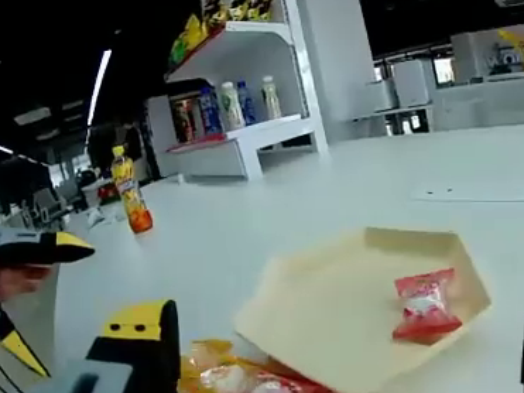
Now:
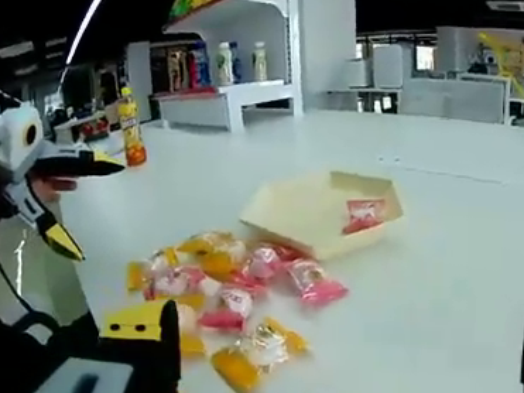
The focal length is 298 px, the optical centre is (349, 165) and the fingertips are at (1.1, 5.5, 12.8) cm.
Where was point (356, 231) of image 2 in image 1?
[418, 341]
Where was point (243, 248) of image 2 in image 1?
[240, 379]
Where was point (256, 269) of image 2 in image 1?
out of view
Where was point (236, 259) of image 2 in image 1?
out of view
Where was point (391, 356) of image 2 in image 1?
out of view
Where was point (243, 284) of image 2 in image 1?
out of view
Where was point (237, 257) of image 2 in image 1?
out of view
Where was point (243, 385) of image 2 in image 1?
out of view
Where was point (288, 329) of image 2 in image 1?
out of view
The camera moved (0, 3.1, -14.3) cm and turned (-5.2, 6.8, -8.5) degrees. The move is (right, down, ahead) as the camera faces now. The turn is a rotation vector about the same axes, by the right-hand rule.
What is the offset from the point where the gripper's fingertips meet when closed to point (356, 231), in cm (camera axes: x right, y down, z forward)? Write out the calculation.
Match in image 1: (418, 341)
Lens distortion: too large to triangulate
Depth ≈ 34.2 cm
Right of the camera ≈ 0.9 cm
Down from the camera ≈ 7.7 cm
From the fingertips = (right, down, depth) − fingertips = (0.9, 7.7, 34.2) − (1.1, 5.5, 12.8) = (-0.2, 2.2, 21.4) cm
Between the fingers? no
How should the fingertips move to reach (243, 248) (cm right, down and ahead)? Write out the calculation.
Match in image 1: (240, 379)
Lens distortion: too large to triangulate
Depth ≈ 31.0 cm
Right of the camera ≈ -11.8 cm
Down from the camera ≈ 9.3 cm
From the fingertips = (right, down, depth) − fingertips = (-11.8, 9.3, 31.0) − (1.1, 5.5, 12.8) = (-12.9, 3.8, 18.2) cm
Between the fingers? no
